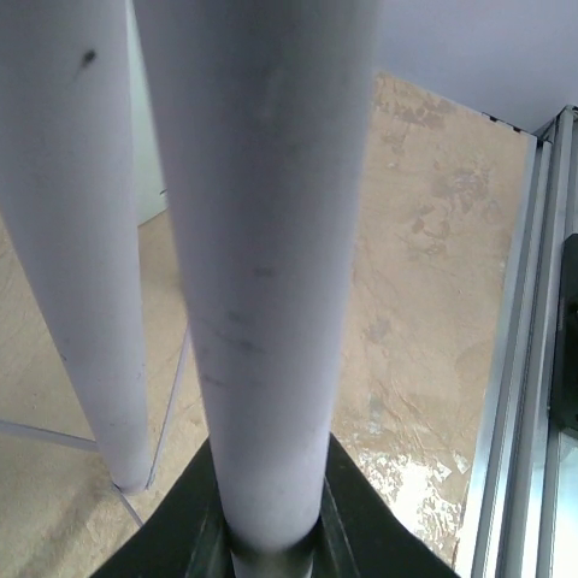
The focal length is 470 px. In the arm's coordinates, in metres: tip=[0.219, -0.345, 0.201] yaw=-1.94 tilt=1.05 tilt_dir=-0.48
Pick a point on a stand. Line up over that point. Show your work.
Stand: pixel (264, 265)
Going straight down, the gripper lands at: (206, 550)
Error right in the picture ~ -0.013 m (measured in the arm's xy plane; from this camera angle, the point appears right of the landing spot)
Error up in the picture ~ -0.002 m
Picture right, in the arm's axes = (cos(yaw), sin(yaw)) = (cos(-1.94), sin(-1.94)) = (-0.361, -0.933)
Picture up, in the arm's axes = (-sin(yaw), cos(yaw)) = (0.933, -0.361)
Move = error right * picture right + error up * picture up = -0.013 * (-0.361, -0.933) + (-0.002) * (0.933, -0.361) = (0.003, 0.013) m
Target = tip + move = (0.219, -0.345) + (0.003, 0.013) = (0.222, -0.332) m
Length of the move = sqrt(0.003**2 + 0.013**2) = 0.013 m
Already lined up (within 0.02 m)? 0.013 < 0.02, so yes
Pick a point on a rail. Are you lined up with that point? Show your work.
Rail: pixel (517, 361)
Going straight down, the gripper lands at: (206, 550)
Error right in the picture ~ 0.226 m
Error up in the picture ~ 0.129 m
Picture right, in the arm's axes = (cos(yaw), sin(yaw)) = (cos(-1.94), sin(-1.94)) = (-0.361, -0.933)
Picture up, in the arm's axes = (-sin(yaw), cos(yaw)) = (0.933, -0.361)
Move = error right * picture right + error up * picture up = 0.226 * (-0.361, -0.933) + 0.129 * (0.933, -0.361) = (0.039, -0.257) m
Target = tip + move = (0.219, -0.345) + (0.039, -0.257) = (0.258, -0.602) m
Length of the move = sqrt(0.039**2 + (-0.257)**2) = 0.260 m
Lined up (within 0.02 m)? 0.260 >= 0.02, so no
